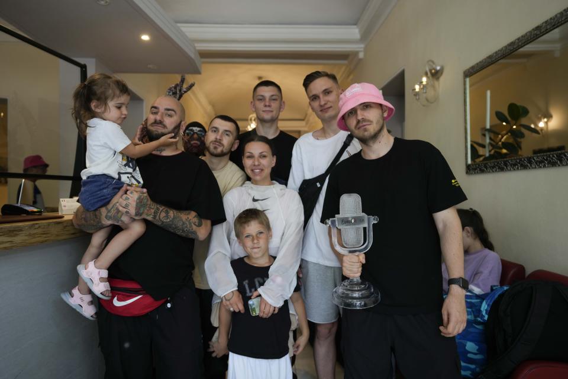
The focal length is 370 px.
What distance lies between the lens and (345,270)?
5.01 ft

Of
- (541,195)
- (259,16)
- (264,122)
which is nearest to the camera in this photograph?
(541,195)

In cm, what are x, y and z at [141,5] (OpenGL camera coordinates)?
(-145, 188, -383)

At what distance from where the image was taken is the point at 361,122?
173 centimetres

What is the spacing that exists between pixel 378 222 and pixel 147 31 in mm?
3842

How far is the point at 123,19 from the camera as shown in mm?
3990

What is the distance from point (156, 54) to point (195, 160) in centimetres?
368

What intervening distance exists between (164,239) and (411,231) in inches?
46.4

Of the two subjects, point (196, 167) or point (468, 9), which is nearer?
point (196, 167)

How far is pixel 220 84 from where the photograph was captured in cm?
1016

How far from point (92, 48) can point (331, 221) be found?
4504 mm

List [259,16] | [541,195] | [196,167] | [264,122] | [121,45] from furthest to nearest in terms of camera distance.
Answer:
[259,16]
[121,45]
[264,122]
[541,195]
[196,167]

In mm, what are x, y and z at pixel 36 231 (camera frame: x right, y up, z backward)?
(-1105, -186, -1672)

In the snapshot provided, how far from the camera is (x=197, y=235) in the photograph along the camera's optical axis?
6.16 feet

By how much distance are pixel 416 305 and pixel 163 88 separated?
7256mm

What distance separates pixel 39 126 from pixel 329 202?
2743mm

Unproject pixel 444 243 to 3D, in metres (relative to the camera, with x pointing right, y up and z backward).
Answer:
(0.68, -0.23, -1.60)

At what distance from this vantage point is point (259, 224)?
6.63 ft

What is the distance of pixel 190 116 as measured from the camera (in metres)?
9.62

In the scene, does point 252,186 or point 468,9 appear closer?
point 252,186

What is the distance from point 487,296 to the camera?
204cm

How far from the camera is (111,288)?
1830 mm
